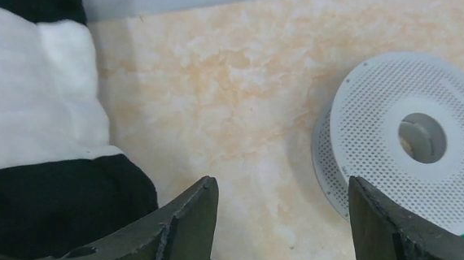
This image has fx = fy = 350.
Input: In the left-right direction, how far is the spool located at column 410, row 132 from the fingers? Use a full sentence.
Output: I need to move sideways to line up with the spool located at column 410, row 132, and the move is 0.139 meters right.
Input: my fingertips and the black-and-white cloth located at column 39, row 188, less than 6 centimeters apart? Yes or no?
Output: No
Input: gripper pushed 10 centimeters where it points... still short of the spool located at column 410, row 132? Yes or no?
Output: Yes
